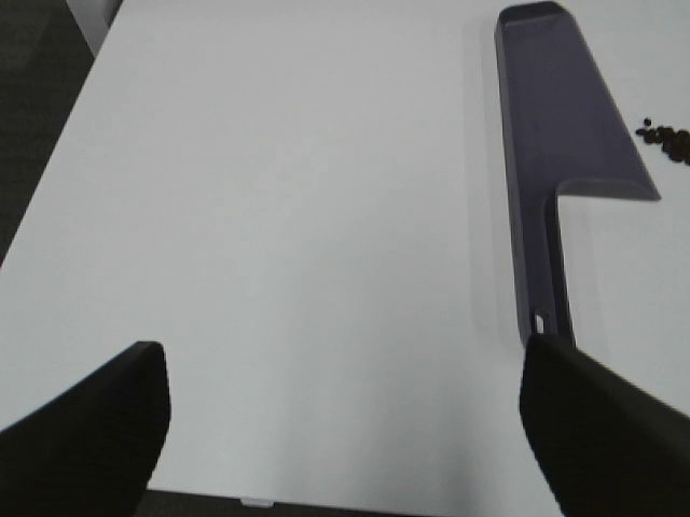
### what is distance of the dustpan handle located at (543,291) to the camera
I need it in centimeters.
The dustpan handle located at (543,291) sits about 34.2 centimeters away.

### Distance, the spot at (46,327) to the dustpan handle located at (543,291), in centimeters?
31.8 centimeters

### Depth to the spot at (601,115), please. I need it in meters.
Roughly 0.442 meters from the viewpoint.

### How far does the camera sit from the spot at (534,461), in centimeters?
31.0 centimeters, roughly.

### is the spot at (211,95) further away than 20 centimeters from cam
Yes

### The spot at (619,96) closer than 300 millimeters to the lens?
No

